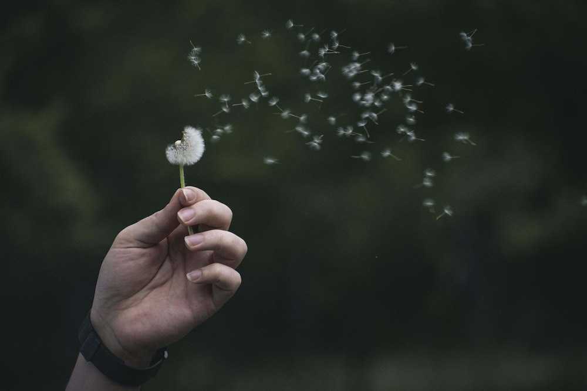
the green stem @ (182, 186) observed depth ... 81.5 centimeters
camera-nearest of the point at (76, 132) and the black watch strap ... the black watch strap
true distance the black watch strap @ (111, 360) to the green stem @ (182, 186) ... 19.8 centimeters
the point at (26, 65) observed depth ... 120.2 centimeters
measured depth of the point at (74, 221) ... 118.8 centimeters
